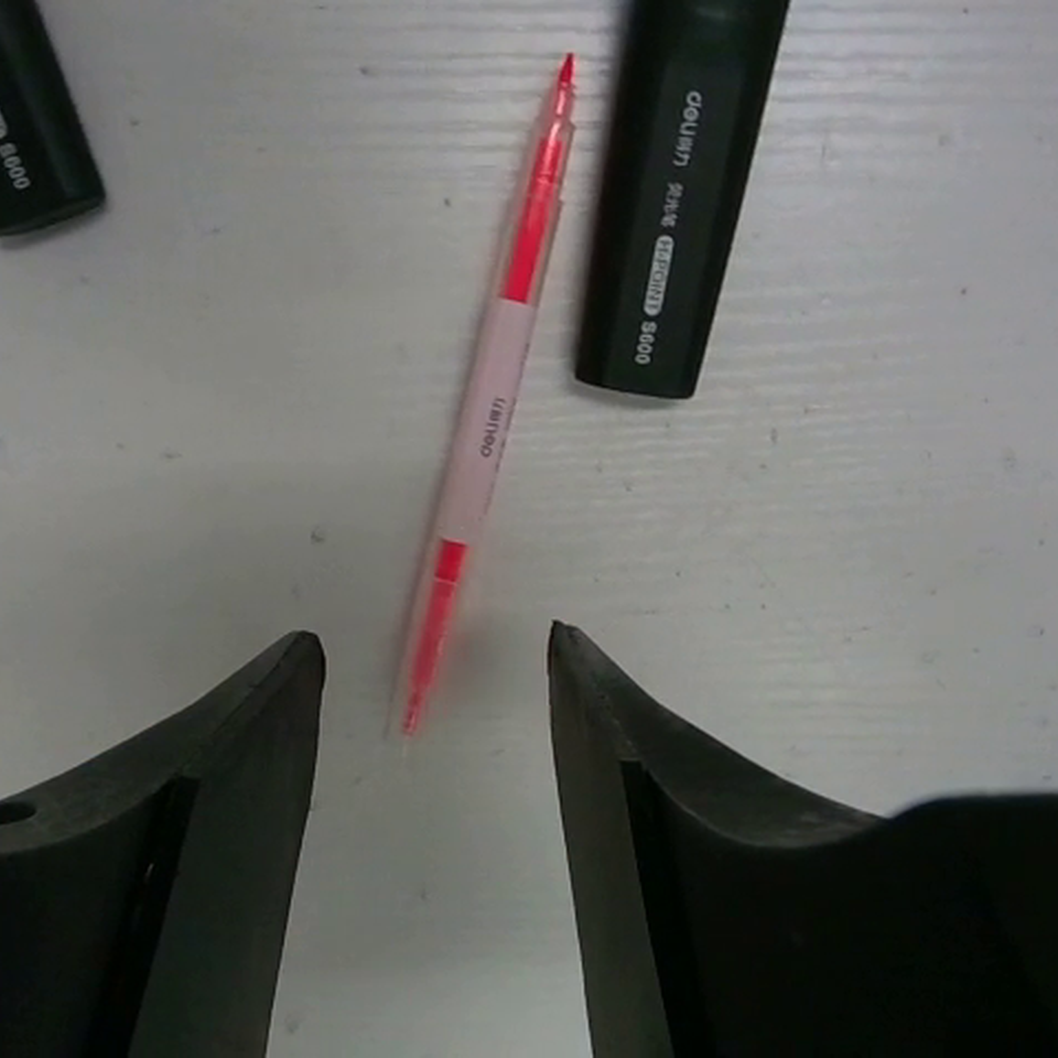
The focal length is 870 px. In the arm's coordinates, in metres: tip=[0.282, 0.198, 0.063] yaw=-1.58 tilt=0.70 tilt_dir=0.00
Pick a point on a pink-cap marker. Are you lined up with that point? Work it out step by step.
Pink-cap marker: at (477, 446)
Where the gripper would land if lowered vertically: (442, 596)
Gap right in the picture ~ 0.008 m
Gap up in the picture ~ 0.031 m
Picture right, in the arm's axes = (cos(yaw), sin(yaw)) = (cos(-1.58), sin(-1.58)) = (-0.009, -1.000)
Picture up, in the arm's axes = (-sin(yaw), cos(yaw)) = (1.000, -0.009)
Move = gap right * picture right + gap up * picture up = 0.008 * (-0.009, -1.000) + 0.031 * (1.000, -0.009) = (0.031, -0.008) m
Target = tip + move = (0.282, 0.198) + (0.031, -0.008) = (0.313, 0.190) m
Length of the move = sqrt(0.031**2 + (-0.008)**2) = 0.032 m
Lined up (within 0.02 m)? 0.032 >= 0.02, so no
